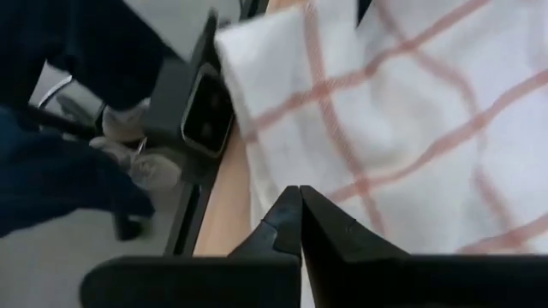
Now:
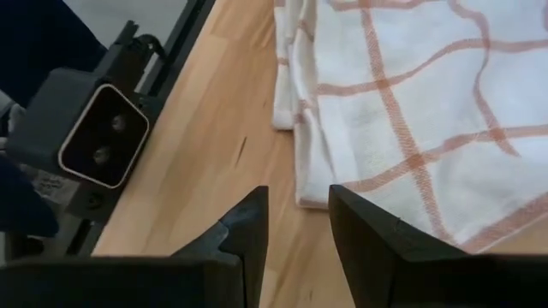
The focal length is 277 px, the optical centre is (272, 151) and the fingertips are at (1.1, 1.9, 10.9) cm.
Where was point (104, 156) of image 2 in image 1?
[208, 130]
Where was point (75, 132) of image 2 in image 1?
[191, 107]
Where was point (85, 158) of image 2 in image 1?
[196, 131]
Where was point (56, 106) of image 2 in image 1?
[172, 90]
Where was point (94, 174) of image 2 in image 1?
[203, 145]
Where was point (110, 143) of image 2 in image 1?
[210, 120]
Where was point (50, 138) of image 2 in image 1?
[173, 115]
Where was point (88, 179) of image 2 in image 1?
[198, 149]
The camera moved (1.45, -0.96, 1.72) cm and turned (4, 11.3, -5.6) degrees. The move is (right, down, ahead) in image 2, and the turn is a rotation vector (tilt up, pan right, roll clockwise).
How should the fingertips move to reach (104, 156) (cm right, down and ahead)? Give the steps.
Match in image 1: (208, 130)
Lens distortion: small
Corrected for the turn = (208, 130) rotated by (-4, -11.3, 5.6) degrees = (149, 139)
Disparity in x = 149 − 104 = 45 px
Pixels from centre = 149 − 272 = -123 px
Depth = (focal length × move right − pixels from centre × move ahead) ÷ disparity = (277 × 1.45 − (-123) × 1.72) ÷ 45 = (401.65 − (-211.56)) ÷ 45 = 613.21 ÷ 45 = 13.6 cm
Right of the camera ≈ -8.4 cm
Down from the camera ≈ 0.3 cm
Offset = (right, down, depth) − fingertips = (-8.4, 0.3, 13.6) − (1.1, 1.9, 10.9) = (-9.5, -1.6, 2.7) cm
If I closed now, would that point be between the fingertips? no
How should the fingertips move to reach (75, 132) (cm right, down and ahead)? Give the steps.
Match in image 1: (191, 107)
Lens distortion: small
Corrected for the turn = (191, 107) rotated by (-4, -11.3, 5.6) degrees = (133, 113)
Disparity in x = 133 − 75 = 58 px
Pixels from centre = 133 − 272 = -139 px
Depth = (focal length × move right − pixels from centre × move ahead) ÷ disparity = (277 × 1.45 − (-139) × 1.72) ÷ 58 = (401.65 − (-239.08)) ÷ 58 = 640.73 ÷ 58 = 11.0 cm
Right of the camera = (x − centre x) × depth ÷ focal length = (75 − 272) × 11.0 ÷ 277 = -7.8 cm
Down from the camera = (y − centre y) × depth ÷ focal length = (132 − 151) × 11.0 ÷ 277 = -0.8 cm
Offset = (right, down, depth) − fingertips = (-7.8, -0.8, 11.0) − (1.1, 1.9, 10.9) = (-8.9, -2.7, 0.1) cm
If I closed now, would that point be between the fingertips? no
